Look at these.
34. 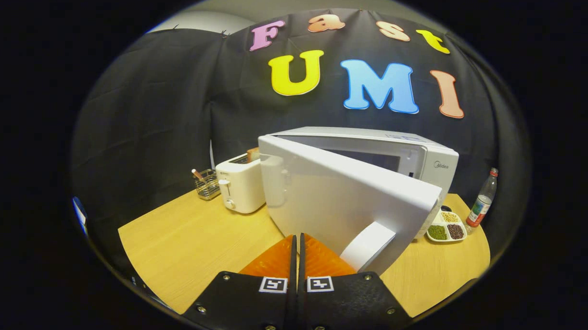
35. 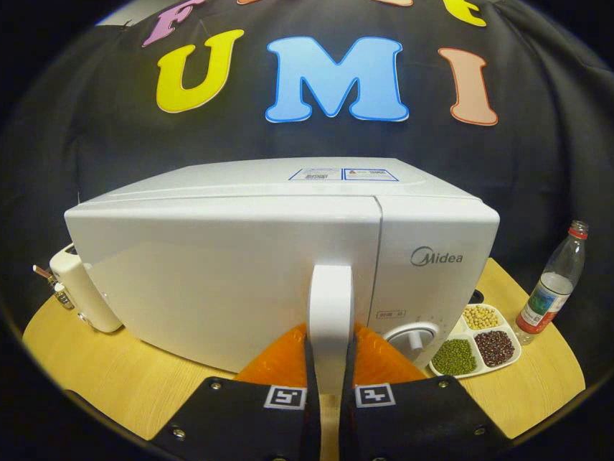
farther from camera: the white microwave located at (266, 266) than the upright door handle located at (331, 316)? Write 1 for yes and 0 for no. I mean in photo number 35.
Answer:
1
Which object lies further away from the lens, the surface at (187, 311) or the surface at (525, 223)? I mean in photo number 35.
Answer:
surface at (525, 223)
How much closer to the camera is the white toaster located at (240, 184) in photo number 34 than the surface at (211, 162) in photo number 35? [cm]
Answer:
16.8
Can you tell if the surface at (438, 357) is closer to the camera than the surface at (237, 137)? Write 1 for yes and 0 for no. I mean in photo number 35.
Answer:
1
